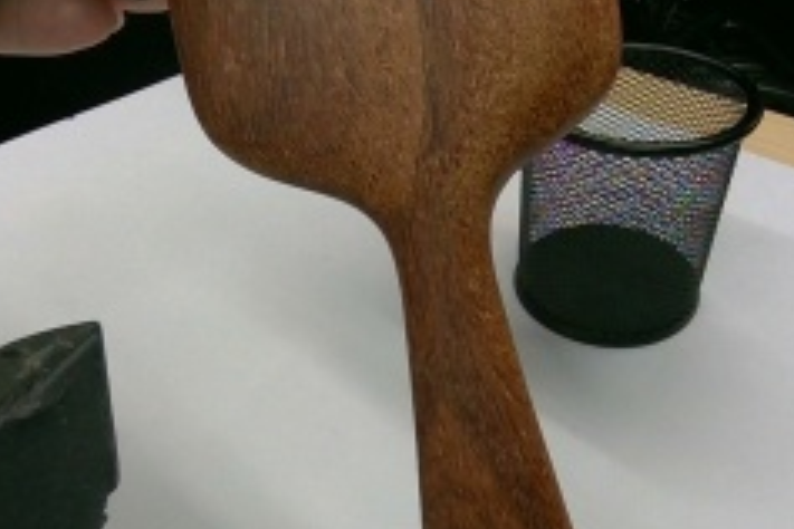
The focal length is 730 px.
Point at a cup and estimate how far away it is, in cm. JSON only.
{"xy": [624, 182], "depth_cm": 25.6}
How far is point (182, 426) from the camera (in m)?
0.289
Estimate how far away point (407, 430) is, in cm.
28.3
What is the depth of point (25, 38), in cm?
18.7
